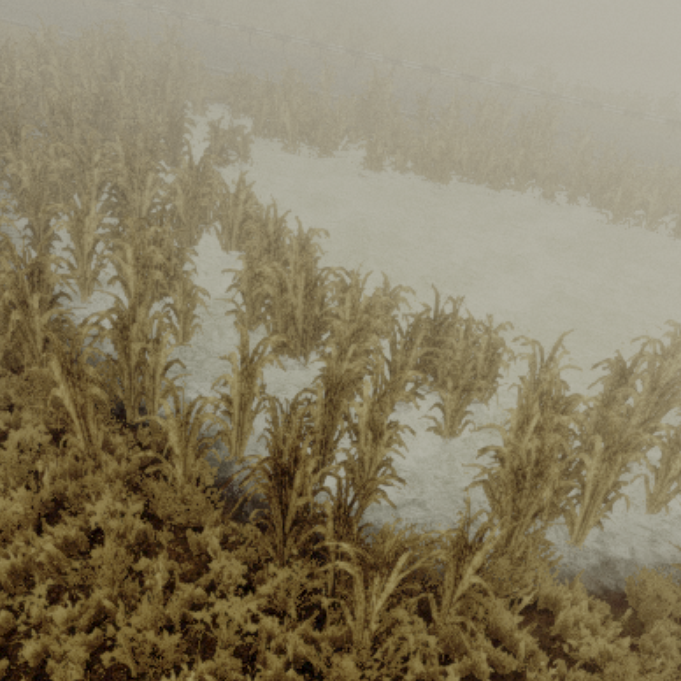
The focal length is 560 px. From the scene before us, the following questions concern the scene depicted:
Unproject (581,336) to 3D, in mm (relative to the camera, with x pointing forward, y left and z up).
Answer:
(11277, -5072, 77)

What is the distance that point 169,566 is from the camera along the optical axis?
18.0ft

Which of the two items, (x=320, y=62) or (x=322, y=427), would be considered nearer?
(x=322, y=427)

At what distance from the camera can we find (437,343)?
27.6 feet

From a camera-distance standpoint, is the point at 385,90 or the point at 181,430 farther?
the point at 385,90

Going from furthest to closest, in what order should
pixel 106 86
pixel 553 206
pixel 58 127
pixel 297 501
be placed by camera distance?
pixel 553 206 → pixel 106 86 → pixel 58 127 → pixel 297 501

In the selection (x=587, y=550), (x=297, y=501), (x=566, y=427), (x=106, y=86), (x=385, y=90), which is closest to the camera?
(x=297, y=501)

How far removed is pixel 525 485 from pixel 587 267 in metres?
10.8

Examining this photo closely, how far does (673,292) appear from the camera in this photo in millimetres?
13596

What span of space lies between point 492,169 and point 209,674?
16.4 metres

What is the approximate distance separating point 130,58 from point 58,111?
6852 mm

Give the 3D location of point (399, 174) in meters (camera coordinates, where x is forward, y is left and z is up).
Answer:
(17.40, -1.88, 4.98)

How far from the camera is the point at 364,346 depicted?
7.27 m

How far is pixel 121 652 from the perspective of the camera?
4393 mm

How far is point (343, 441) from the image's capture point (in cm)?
763

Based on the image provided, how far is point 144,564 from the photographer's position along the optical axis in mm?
5404

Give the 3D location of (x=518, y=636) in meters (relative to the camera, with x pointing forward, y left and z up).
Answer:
(4.83, -1.65, -2.73)

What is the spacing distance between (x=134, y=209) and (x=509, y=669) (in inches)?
384

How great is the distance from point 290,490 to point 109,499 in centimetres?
185

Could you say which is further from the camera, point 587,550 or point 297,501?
point 587,550

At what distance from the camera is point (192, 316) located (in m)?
8.59
